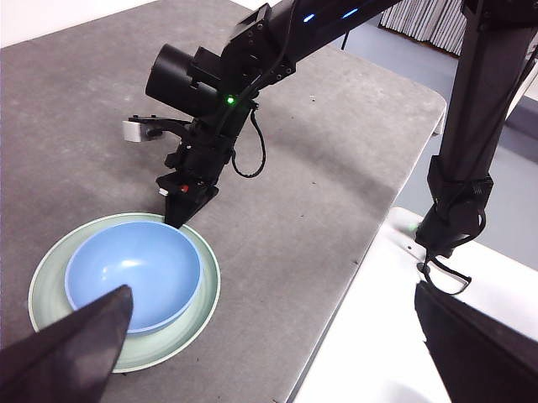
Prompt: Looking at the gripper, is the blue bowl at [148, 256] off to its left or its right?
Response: My answer: left.

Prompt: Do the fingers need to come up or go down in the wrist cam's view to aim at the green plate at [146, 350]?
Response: Go down.

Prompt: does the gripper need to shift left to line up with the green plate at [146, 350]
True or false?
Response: True

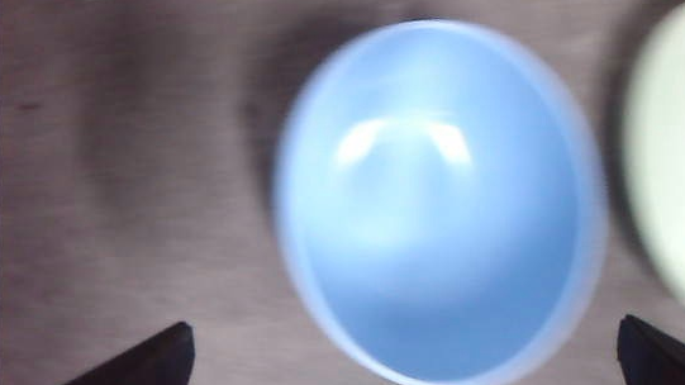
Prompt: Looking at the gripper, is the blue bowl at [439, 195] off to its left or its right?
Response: My answer: right.

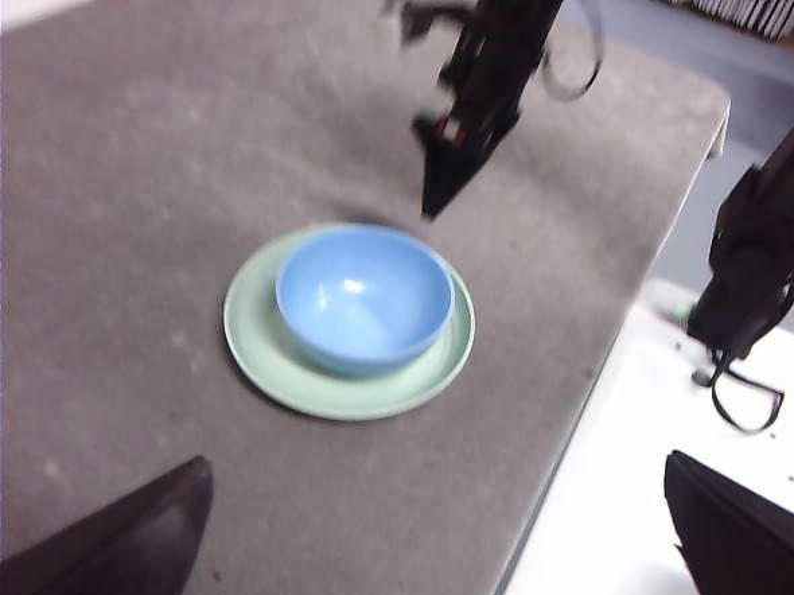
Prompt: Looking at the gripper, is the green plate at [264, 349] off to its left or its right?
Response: My answer: left.

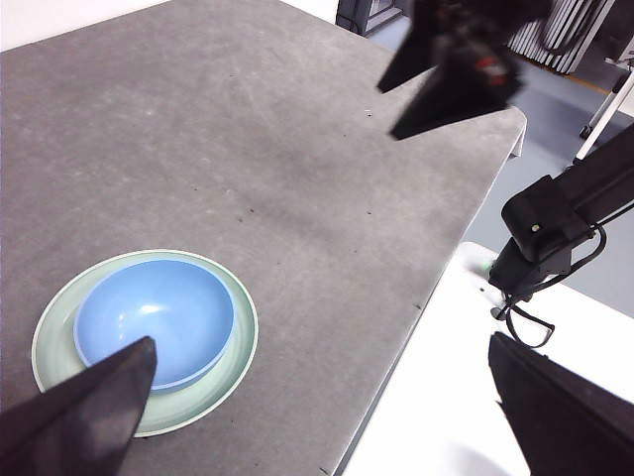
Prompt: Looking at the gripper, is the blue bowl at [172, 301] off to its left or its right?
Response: My answer: left.

